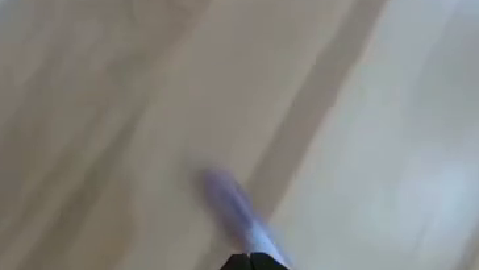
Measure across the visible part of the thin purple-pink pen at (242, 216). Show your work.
Physical size: about 1.4 cm
Endpoints: (222, 230), (255, 209)
Size in pixels = sqrt((255 - 222)^2 + (230 - 209)^2) = 39 px
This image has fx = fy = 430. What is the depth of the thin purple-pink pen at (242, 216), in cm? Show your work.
Distance from the camera = focal length * physical size / size in pixels = 430 * 1.4 / 39 = 15.4 cm
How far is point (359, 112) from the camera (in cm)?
16.7
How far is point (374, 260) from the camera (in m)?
0.180
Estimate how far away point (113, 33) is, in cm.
12.4
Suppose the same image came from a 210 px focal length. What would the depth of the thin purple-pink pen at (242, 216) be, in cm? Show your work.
Distance from the camera = focal length * physical size / size in pixels = 210 * 1.4 / 39 = 7.5 cm
